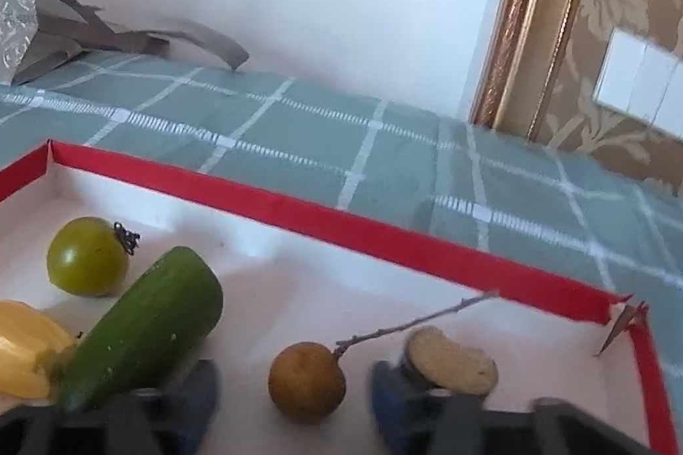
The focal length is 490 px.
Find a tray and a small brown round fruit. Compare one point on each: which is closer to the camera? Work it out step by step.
Tray: at (300, 269), depth: about 23.0 cm
Small brown round fruit: at (307, 382), depth: about 14.9 cm
Depths: 14.9 < 23.0
Closer to the camera: small brown round fruit
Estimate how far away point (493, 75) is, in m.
0.48
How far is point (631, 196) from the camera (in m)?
0.39
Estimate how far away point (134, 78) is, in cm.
42.7
